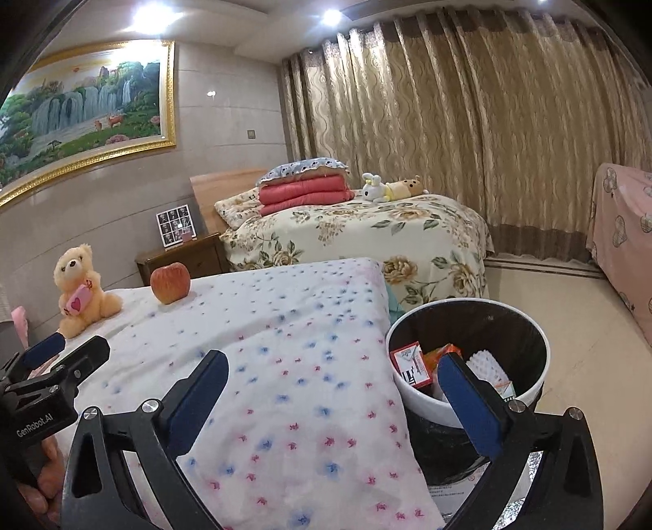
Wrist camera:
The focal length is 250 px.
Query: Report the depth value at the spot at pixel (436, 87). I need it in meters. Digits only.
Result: 1.427
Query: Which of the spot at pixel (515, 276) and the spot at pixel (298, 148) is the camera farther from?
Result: spot at pixel (298, 148)
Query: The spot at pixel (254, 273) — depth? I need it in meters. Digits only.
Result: 0.528
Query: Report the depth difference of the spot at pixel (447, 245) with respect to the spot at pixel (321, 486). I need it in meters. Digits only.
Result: 0.707
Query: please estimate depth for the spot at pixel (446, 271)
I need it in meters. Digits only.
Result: 0.812
